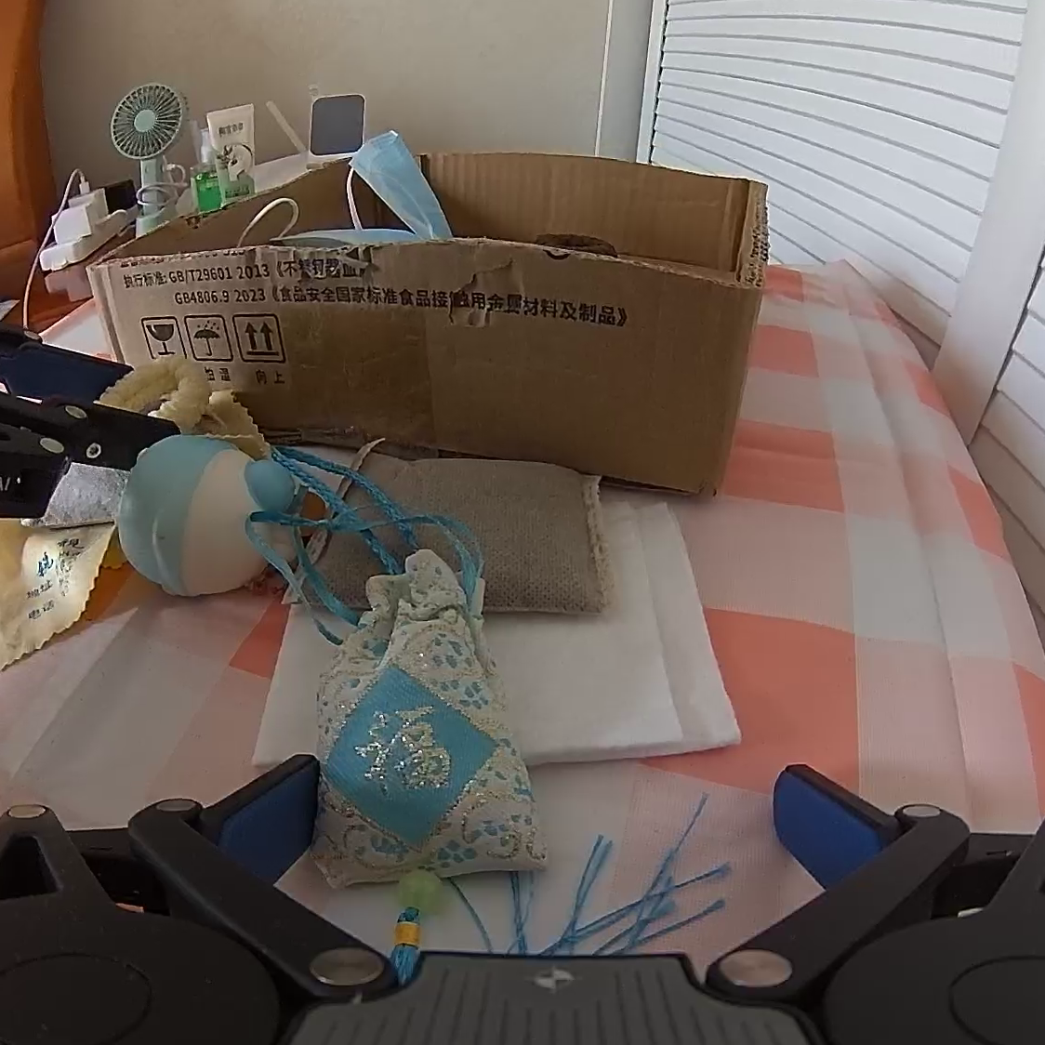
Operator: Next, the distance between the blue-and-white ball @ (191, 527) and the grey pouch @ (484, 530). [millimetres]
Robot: 82 millimetres.
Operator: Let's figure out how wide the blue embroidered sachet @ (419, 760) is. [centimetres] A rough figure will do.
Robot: 4 centimetres.
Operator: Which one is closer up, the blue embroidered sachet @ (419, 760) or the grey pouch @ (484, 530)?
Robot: The blue embroidered sachet.
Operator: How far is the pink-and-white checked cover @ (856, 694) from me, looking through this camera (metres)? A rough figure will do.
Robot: 0.17 metres.
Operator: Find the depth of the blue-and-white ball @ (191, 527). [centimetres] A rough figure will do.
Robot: 17 centimetres.
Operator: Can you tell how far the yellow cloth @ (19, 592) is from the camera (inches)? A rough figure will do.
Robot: 8 inches.
